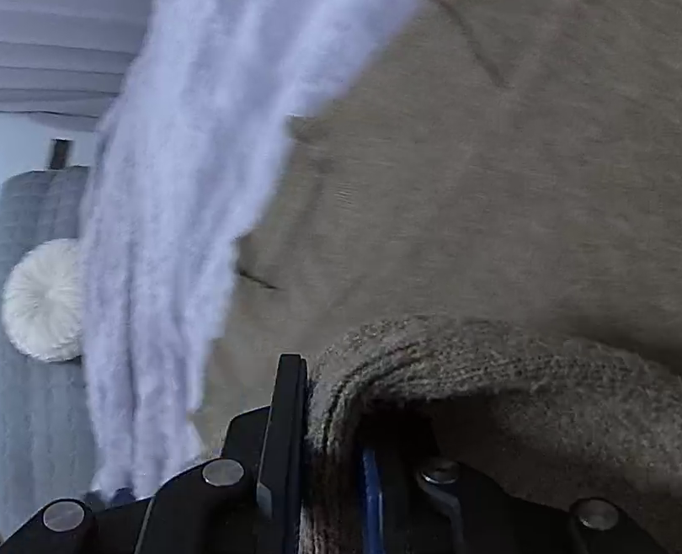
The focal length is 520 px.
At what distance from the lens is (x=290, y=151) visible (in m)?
0.253

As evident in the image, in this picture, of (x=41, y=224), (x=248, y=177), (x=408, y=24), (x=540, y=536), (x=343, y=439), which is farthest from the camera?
(x=41, y=224)

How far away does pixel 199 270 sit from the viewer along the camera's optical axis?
0.464 m

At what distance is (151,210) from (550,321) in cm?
86.8

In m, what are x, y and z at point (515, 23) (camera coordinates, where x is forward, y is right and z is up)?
(0.118, 0.046, 0.065)

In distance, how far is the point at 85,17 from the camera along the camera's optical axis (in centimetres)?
155.9

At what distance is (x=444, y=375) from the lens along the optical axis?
94 mm

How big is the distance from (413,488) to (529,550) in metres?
0.022

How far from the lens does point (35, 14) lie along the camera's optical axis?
1.476m

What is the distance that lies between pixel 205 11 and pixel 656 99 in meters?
0.498

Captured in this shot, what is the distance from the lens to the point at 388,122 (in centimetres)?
17.7

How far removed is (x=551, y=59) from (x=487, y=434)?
3.48 inches

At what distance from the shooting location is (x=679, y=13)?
7.5 centimetres

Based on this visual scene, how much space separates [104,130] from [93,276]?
565 millimetres

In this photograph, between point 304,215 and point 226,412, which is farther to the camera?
point 226,412

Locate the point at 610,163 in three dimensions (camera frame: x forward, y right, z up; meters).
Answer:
(0.097, 0.057, 0.023)

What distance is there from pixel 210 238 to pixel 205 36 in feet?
0.720

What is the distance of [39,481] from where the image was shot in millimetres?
1177

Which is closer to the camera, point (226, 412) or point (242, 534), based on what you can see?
point (242, 534)

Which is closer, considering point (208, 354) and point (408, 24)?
point (408, 24)

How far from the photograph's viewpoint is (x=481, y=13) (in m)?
0.129

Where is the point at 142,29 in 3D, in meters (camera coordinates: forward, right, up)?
(1.684, -0.741, 0.917)

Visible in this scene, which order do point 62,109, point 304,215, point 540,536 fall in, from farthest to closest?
point 62,109 → point 304,215 → point 540,536
